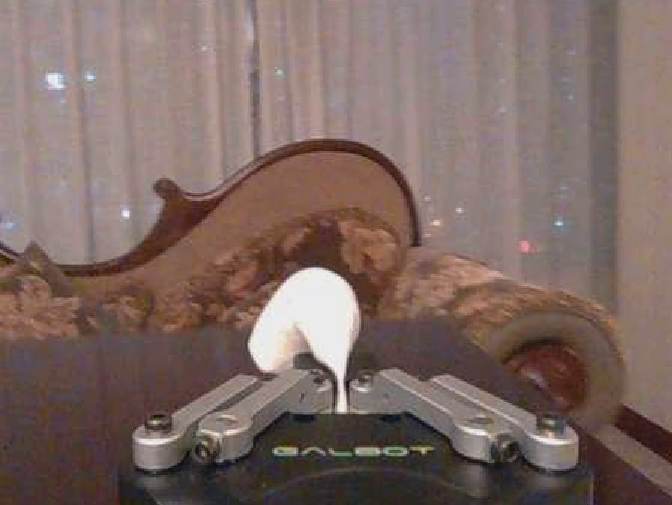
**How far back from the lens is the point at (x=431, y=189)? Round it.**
About 2.6 m

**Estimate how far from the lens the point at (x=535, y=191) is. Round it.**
About 2.7 m

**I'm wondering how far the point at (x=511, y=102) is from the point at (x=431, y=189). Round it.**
About 0.5 m

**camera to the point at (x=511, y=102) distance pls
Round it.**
About 2.6 m

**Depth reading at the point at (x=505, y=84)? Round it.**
About 2.6 m

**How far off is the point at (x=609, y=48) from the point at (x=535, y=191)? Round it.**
About 0.7 m

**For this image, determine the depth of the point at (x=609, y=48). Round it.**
About 2.6 m

